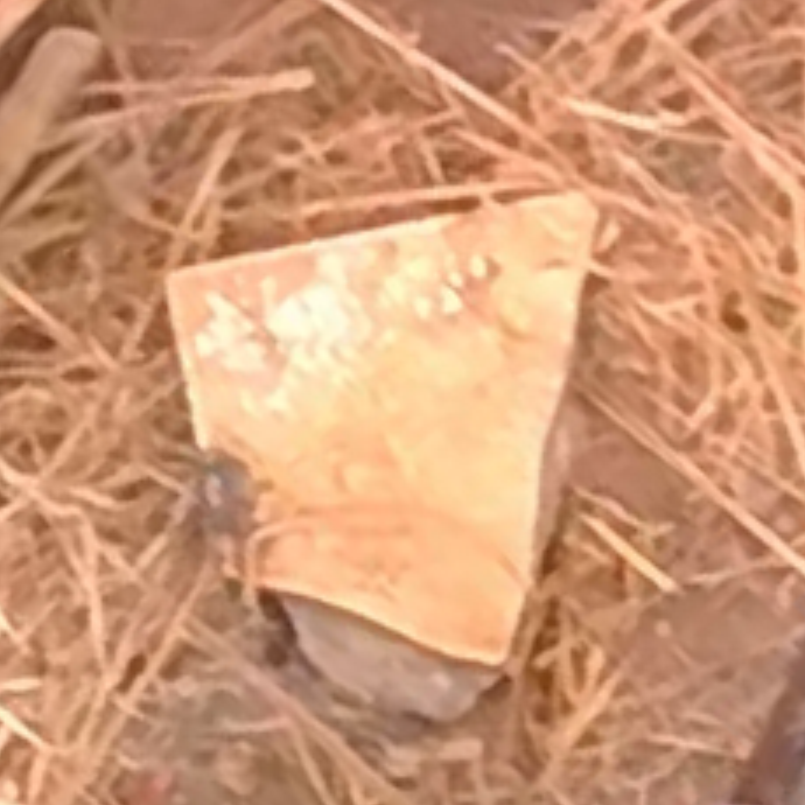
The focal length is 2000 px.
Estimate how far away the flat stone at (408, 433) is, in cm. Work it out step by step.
Edge pixels: (484, 205), (484, 675)
Actual span ≈ 16.4 cm
Span in pixels = 675 - 205 = 470 px
Distance from the camera = focal length * actual span / span in pixels = 2000 * 16.4 / 470 = 69.8 cm
